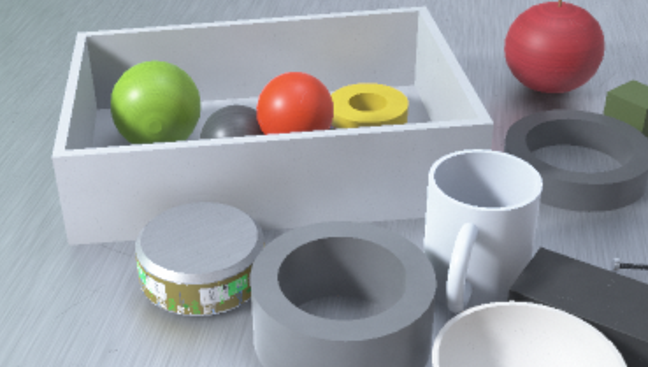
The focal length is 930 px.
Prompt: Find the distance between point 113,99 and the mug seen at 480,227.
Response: A string stretched from point 113,99 to the mug seen at 480,227 would measure 0.317 meters.

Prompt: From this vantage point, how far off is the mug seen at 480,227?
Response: The depth of the mug seen at 480,227 is 0.561 meters.

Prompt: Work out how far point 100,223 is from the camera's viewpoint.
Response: From the lens, point 100,223 is about 0.646 meters away.

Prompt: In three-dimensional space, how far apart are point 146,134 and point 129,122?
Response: The actual distance between point 146,134 and point 129,122 is close to 0.017 meters.

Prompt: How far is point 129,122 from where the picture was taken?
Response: Point 129,122 is at a depth of 0.712 meters.

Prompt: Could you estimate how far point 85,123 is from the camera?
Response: Point 85,123 has a depth from the camera of 0.726 meters.

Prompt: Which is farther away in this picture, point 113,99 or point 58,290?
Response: When point 113,99 and point 58,290 are compared by camera distance, the farther is point 113,99.

